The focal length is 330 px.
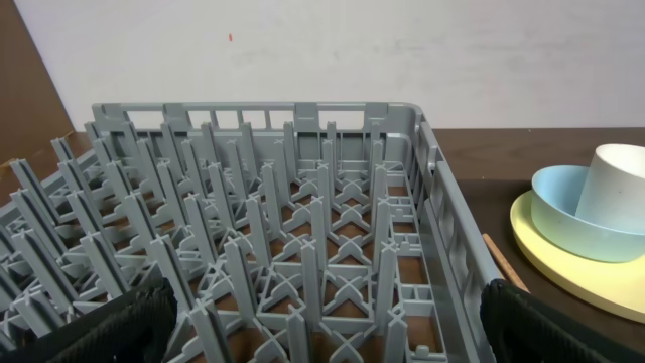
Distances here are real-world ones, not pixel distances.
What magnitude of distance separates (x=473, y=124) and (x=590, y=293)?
374mm

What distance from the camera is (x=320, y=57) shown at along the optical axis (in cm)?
53.9

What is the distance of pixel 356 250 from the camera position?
1.049 ft

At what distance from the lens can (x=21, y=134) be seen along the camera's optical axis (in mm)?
561

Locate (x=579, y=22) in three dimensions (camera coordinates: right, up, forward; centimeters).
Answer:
(38.8, 24.3, 49.3)

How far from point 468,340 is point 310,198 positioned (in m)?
0.261

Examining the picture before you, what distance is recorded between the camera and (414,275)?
12.06 inches

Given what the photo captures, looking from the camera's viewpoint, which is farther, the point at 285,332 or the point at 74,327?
the point at 285,332

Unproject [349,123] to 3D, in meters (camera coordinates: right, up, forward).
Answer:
(0.044, 0.107, 0.597)

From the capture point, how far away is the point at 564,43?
1.672ft

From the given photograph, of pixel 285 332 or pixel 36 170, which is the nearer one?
pixel 285 332

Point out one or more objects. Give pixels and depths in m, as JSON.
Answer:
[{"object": "plate", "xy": [544, 251], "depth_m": 0.323}]

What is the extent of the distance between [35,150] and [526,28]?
0.858m

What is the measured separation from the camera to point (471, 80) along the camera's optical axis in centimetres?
54.6

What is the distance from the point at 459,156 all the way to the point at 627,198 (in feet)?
0.767

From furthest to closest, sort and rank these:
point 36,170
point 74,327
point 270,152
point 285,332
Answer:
1. point 36,170
2. point 270,152
3. point 285,332
4. point 74,327

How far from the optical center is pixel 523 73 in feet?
1.757

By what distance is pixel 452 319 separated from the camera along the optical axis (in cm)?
21.9
